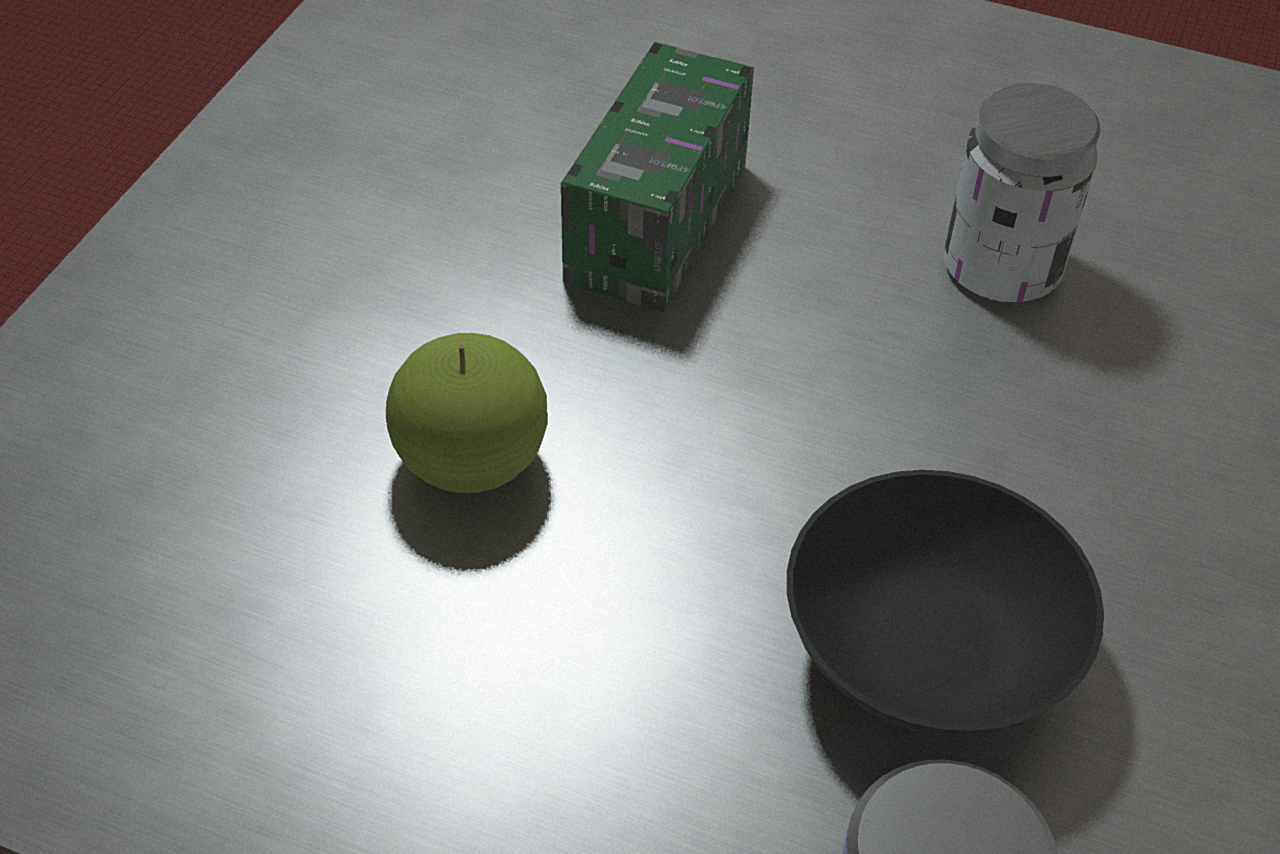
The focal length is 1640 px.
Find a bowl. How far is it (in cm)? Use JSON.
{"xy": [944, 602], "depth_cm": 77.0}
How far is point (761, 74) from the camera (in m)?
1.04
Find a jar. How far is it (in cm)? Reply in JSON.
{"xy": [1021, 192], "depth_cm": 84.2}
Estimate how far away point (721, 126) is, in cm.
89.2
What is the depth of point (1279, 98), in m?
1.03
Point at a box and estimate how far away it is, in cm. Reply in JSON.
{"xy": [655, 176], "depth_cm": 85.9}
